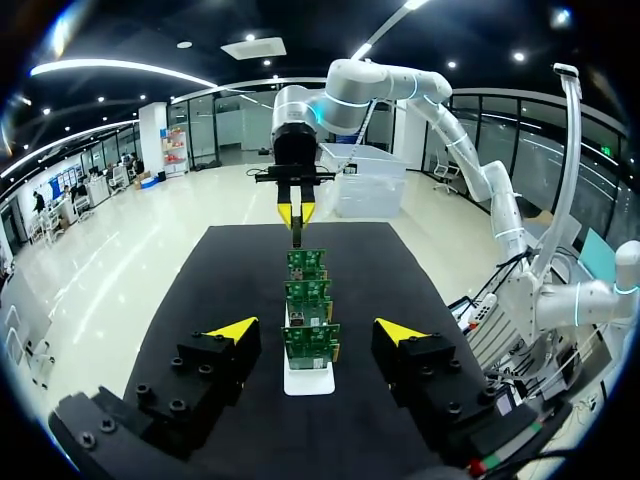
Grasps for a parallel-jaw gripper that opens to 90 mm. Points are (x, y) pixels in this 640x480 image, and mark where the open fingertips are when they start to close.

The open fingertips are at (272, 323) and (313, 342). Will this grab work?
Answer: No

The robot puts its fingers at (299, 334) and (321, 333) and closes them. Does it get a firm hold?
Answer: No

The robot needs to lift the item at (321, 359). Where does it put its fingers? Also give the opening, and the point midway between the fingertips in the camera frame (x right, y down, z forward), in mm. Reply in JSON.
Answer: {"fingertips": [[274, 341], [344, 329]], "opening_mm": 87, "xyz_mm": [-15, 112, 237]}

